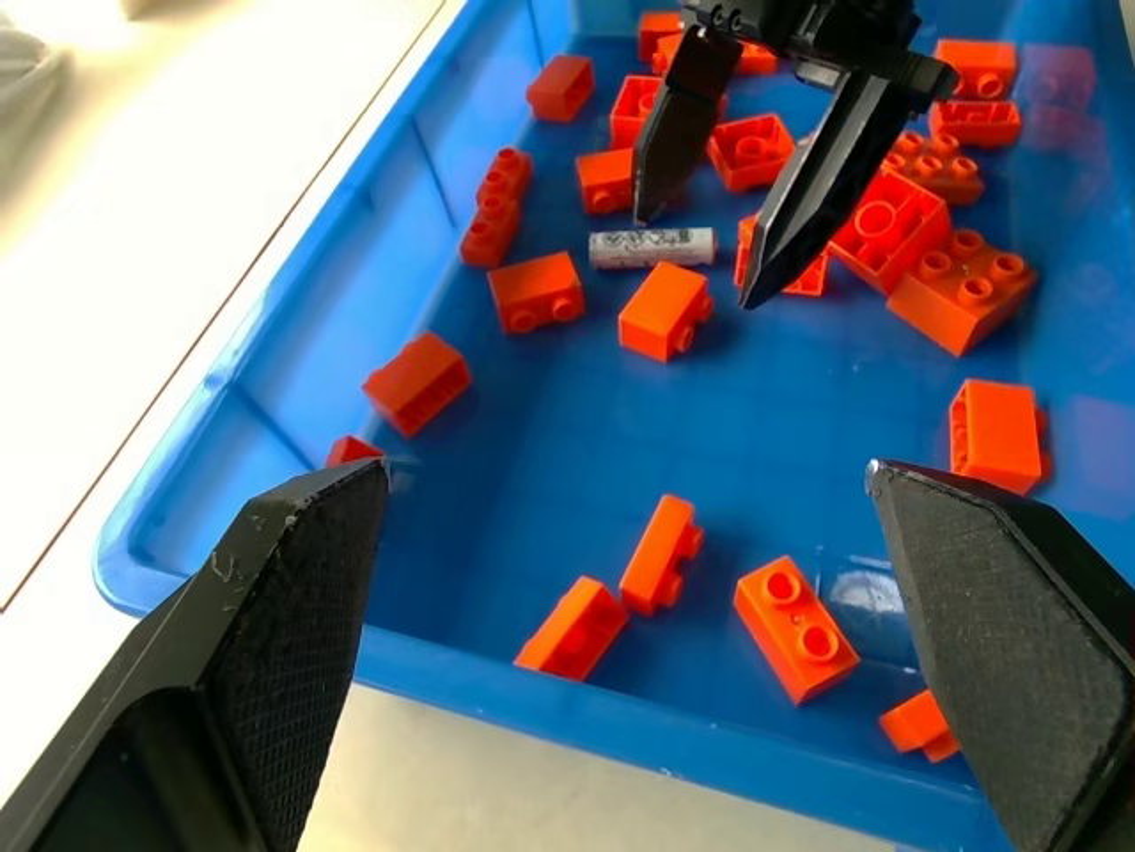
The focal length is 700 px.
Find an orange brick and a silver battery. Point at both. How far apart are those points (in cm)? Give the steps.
Orange brick: pixel (802, 643), depth: about 16.0 cm
Silver battery: pixel (687, 247), depth: about 24.3 cm
Difference across the image: about 11.3 cm
Depth difference = 24.3 - 16.0 = 8.3 cm
Total distance = sqrt(difference across the image^2 + depth difference^2) = sqrt(11.3^2 + 8.3^2) = 14.0 cm
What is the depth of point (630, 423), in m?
0.222
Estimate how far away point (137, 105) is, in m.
0.367
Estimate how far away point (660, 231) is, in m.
0.247
